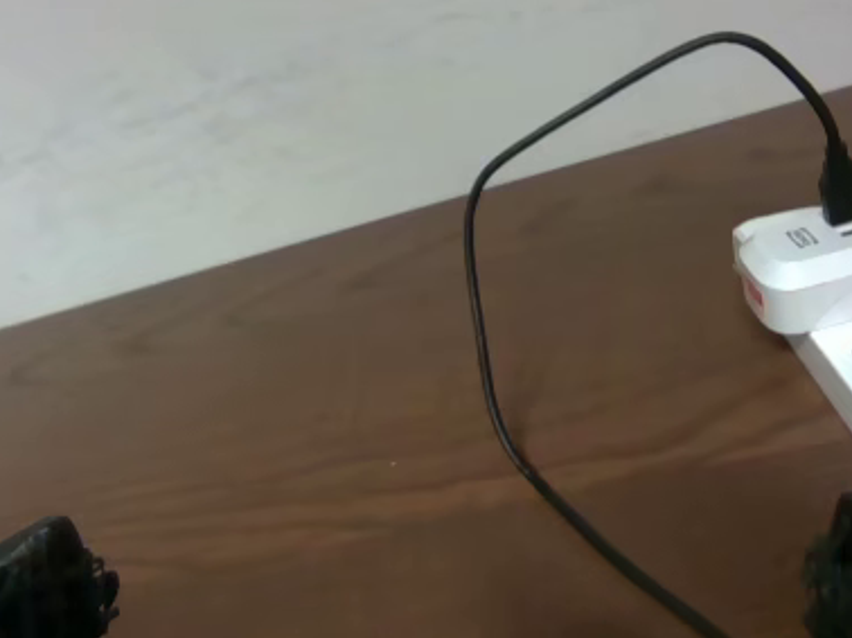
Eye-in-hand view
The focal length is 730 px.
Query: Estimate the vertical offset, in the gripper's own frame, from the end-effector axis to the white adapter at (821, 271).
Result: 1.6 in down
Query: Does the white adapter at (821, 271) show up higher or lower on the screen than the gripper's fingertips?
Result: higher
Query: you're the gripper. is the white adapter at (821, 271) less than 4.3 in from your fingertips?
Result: no
